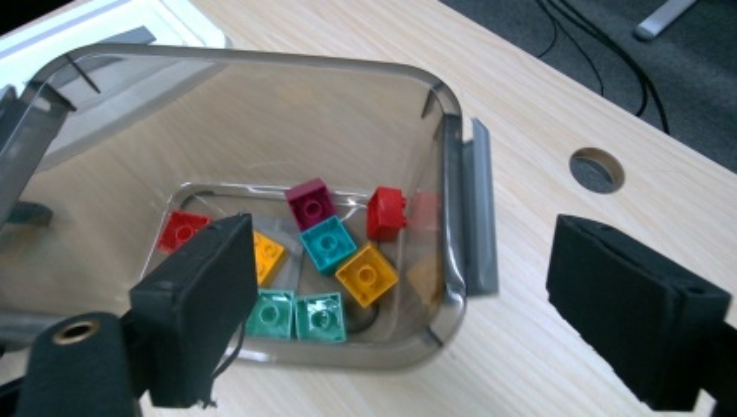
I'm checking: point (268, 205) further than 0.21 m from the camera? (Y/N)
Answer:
Y
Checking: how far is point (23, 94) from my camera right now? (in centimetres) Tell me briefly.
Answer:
The camera sees point (23, 94) at a depth of 20.9 cm.
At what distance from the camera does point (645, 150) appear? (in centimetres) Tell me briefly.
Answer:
Relative to the camera, point (645, 150) sits at a depth of 35.7 cm.
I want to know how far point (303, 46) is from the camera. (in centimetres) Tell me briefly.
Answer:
The z-distance from the camera to point (303, 46) is 40.9 cm.
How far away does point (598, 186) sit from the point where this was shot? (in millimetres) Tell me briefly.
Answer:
From the lens, point (598, 186) is about 345 mm away.
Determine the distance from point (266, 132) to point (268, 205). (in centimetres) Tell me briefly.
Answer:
The Euclidean distance from point (266, 132) to point (268, 205) measures 6.8 cm.
